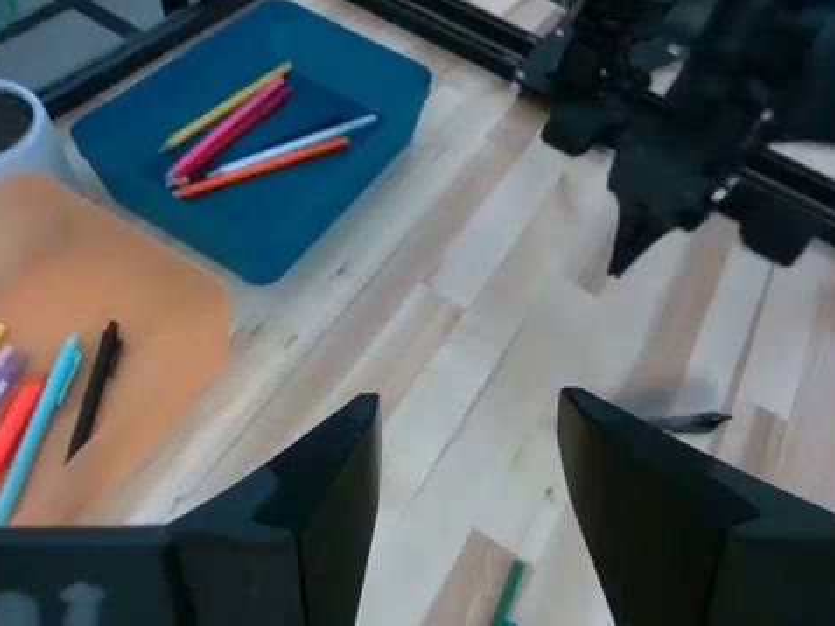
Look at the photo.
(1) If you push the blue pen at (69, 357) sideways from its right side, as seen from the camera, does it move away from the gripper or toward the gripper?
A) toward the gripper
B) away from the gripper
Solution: B) away from the gripper
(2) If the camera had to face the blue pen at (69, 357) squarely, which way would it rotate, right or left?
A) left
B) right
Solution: A) left
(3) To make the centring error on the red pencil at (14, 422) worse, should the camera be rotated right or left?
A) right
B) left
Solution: A) right
